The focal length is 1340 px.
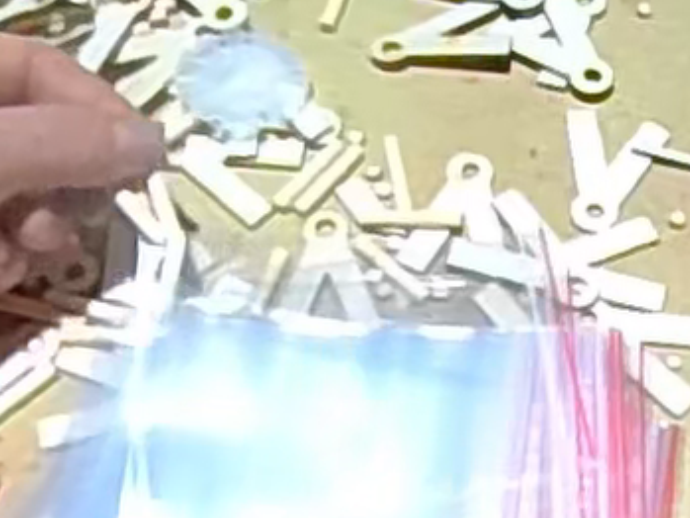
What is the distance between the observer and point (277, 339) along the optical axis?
38.4cm

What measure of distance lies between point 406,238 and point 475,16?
0.088 metres

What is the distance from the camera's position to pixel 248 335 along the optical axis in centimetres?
38.4

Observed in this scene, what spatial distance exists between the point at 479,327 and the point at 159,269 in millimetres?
89

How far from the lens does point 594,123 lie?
419 mm

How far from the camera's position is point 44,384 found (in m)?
0.389

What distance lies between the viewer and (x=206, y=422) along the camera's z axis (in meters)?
0.368

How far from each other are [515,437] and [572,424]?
0.052 feet

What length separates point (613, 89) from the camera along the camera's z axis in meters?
0.425

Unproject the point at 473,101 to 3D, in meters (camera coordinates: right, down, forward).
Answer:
(0.041, -0.050, 0.429)

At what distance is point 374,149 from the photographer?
16.61 inches

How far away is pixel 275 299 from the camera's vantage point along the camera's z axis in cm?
39.6

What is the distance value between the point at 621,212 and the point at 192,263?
5.06 inches

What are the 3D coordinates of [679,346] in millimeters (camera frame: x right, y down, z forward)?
(96, 25, 376)

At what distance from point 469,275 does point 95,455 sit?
0.373 ft

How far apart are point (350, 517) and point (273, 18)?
17.9 centimetres

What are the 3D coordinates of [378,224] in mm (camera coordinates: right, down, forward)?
(11, -10, 407)

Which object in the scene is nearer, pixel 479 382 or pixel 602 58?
pixel 479 382

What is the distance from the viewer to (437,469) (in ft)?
1.175
